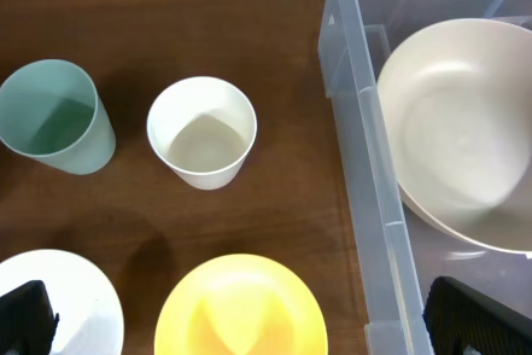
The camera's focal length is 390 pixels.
In the image, the sideways direction away from the green cup for the gripper is right.
The white bowl seen at 506,132, when compared with the green cup in the photo, sits on the right.
